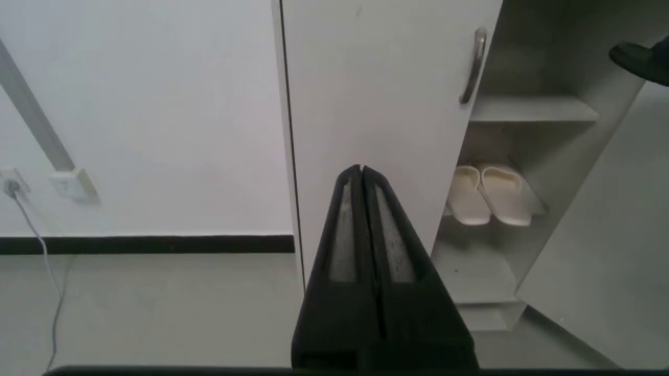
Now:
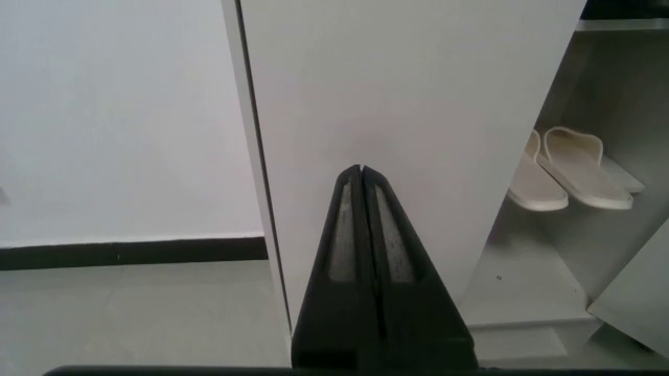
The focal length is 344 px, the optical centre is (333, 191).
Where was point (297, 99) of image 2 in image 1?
[326, 166]
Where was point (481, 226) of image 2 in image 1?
[431, 234]
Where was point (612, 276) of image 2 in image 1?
[530, 270]
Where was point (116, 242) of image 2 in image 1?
[176, 236]
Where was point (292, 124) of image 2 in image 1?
[323, 177]
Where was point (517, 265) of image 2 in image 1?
[472, 262]
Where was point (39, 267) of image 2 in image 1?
[116, 253]
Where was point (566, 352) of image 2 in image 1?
[506, 327]
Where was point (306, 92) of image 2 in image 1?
[331, 163]
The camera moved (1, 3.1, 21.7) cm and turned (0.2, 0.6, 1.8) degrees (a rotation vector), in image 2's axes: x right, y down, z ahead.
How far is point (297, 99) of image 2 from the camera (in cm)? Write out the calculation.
In image 1: (326, 166)
Lens distortion: small
With the camera's turn undone = (326, 166) rotated by (-0.2, -0.6, -1.8) degrees = (322, 167)
Parallax in y = 167 − 99 = 68 px
Pixels from centre = 167 − 191 = -24 px
Depth = (focal length × move down − pixels from centre × move ahead) ÷ parallax = (344 × 3.1 − (-24) × 21.7) ÷ 68 = (1066.4 − (-520.8)) ÷ 68 = 1587.2 ÷ 68 = 23.3 cm
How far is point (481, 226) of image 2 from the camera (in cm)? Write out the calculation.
In image 1: (431, 234)
Lens distortion: small
With the camera's turn undone = (431, 234) rotated by (-0.2, -0.6, -1.8) degrees = (428, 232)
Parallax in x = 428 − 481 = -53 px
Pixels from centre = 428 − 333 = 95 px
Depth = (focal length × move right − pixels from centre × move ahead) ÷ parallax = (344 × 1 − 95 × 21.7) ÷ (-53) = (344 − 2061.5) ÷ (-53) = -1717.5 ÷ (-53) = 32.4 cm
